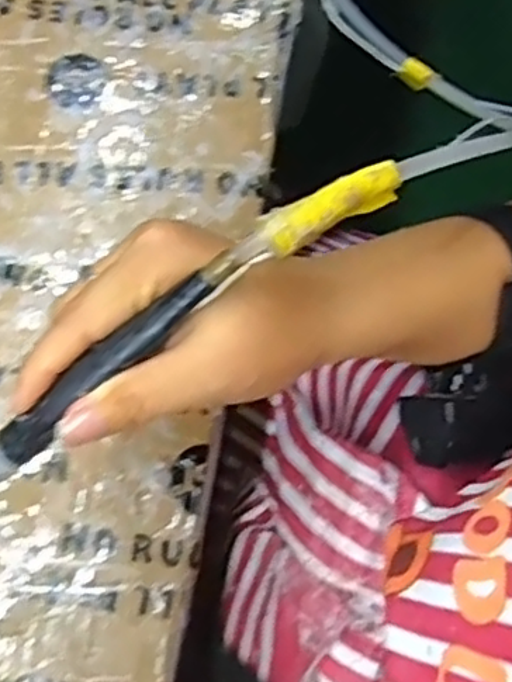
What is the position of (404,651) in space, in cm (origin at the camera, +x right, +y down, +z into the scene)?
(4.5, 9.5, 26.3)

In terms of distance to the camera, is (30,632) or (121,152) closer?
(30,632)

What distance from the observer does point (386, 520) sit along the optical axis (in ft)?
1.224

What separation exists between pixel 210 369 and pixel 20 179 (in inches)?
7.74

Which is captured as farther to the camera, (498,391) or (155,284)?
(498,391)

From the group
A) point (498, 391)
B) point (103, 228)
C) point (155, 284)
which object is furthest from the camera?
point (103, 228)

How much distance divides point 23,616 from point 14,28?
0.998 ft

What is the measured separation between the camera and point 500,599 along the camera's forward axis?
0.242 metres

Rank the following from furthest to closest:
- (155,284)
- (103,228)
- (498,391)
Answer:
(103,228) > (498,391) > (155,284)

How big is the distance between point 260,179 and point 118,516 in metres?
0.184

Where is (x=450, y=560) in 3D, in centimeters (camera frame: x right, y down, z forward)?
(5.9, 6.7, 26.3)

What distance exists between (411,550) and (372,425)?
13.6 centimetres

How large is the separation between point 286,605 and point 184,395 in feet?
0.553

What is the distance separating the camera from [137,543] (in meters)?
0.374

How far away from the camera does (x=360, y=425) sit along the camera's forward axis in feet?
1.401

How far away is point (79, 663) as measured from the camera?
14.30 inches

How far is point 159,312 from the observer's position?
0.854ft

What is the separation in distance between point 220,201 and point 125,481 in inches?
5.88

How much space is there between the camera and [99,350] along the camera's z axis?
0.871 ft

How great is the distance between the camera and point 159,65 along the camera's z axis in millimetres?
420

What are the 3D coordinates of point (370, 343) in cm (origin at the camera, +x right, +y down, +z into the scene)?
(4.0, 0.0, 29.4)

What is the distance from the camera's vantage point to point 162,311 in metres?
0.260

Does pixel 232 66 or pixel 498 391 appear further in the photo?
pixel 232 66
